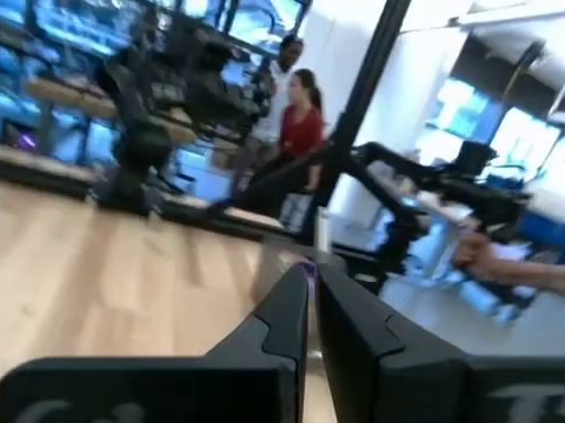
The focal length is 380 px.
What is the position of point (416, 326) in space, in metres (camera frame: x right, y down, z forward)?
(0.024, 0.021, 0.069)

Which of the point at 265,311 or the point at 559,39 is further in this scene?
the point at 559,39

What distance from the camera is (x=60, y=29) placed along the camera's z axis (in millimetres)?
2839

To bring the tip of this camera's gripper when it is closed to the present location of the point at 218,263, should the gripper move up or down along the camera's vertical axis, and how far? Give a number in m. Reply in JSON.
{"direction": "down", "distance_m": 0.069}

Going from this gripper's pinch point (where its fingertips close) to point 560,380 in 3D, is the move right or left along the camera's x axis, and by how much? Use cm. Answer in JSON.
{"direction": "right", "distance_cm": 1.8}

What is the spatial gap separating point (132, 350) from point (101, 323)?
2.05 inches

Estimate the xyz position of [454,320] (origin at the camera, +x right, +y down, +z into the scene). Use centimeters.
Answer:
(137.1, 86.7, 303.9)

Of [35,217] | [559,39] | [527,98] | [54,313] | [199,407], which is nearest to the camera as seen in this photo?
[199,407]

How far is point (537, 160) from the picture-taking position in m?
3.97

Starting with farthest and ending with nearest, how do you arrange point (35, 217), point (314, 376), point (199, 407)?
point (35, 217) → point (314, 376) → point (199, 407)

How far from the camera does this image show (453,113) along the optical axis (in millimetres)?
4016

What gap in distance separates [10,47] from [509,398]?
368.2cm

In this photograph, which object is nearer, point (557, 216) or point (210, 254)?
point (210, 254)

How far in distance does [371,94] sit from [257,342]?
739mm

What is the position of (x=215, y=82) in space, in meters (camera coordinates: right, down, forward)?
(-0.096, -0.184, 0.545)

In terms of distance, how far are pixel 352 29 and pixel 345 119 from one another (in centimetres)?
345.8

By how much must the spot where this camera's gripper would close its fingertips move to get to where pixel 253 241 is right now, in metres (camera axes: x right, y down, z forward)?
(-0.069, 0.042, 0.688)

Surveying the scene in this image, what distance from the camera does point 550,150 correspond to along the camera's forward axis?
12.876ft

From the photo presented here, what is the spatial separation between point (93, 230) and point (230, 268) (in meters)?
0.23

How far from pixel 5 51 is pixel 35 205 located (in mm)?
3018

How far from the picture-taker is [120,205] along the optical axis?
0.69 metres

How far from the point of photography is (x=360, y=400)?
0.07 m

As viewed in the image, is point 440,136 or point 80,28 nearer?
point 80,28

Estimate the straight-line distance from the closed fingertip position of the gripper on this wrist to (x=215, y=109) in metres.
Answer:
0.47

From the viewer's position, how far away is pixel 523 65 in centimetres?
377.6

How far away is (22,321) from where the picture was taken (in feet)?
1.20

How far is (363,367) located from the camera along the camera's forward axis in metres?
0.07
